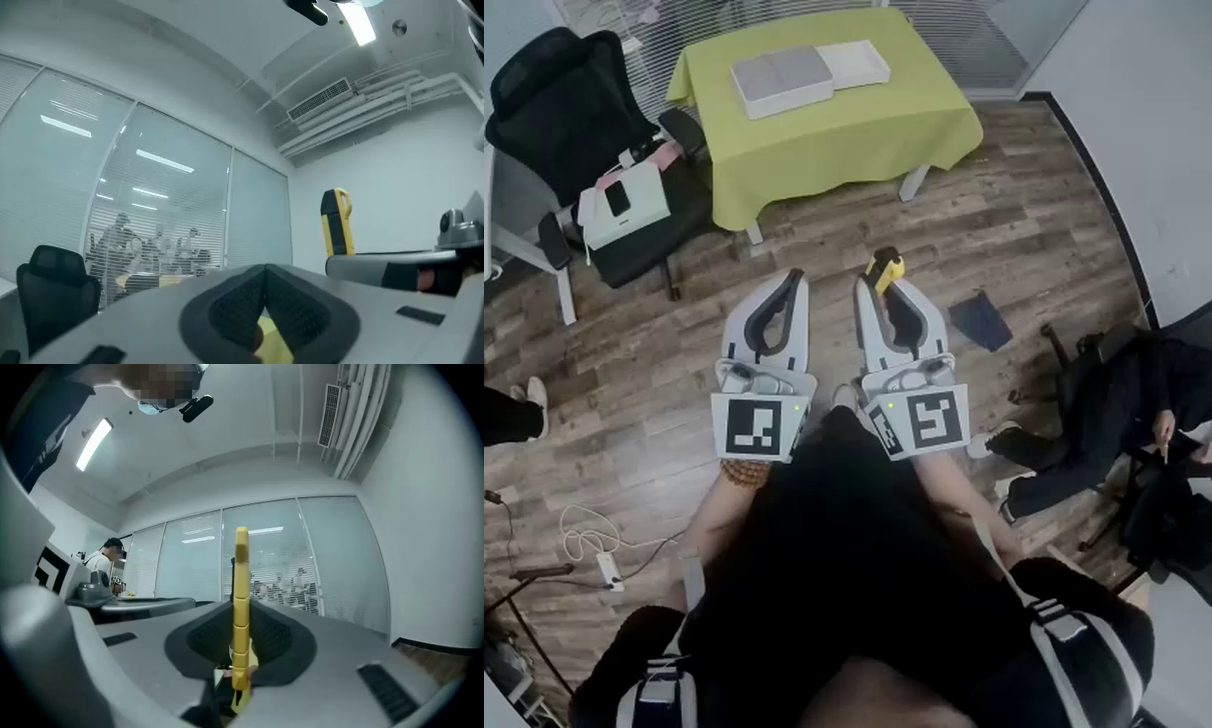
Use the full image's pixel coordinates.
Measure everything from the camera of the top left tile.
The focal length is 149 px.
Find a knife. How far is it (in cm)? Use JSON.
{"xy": [336, 229], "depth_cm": 13.2}
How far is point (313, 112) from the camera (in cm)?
186.3
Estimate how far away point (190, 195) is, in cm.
117.7
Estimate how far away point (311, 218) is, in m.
2.06
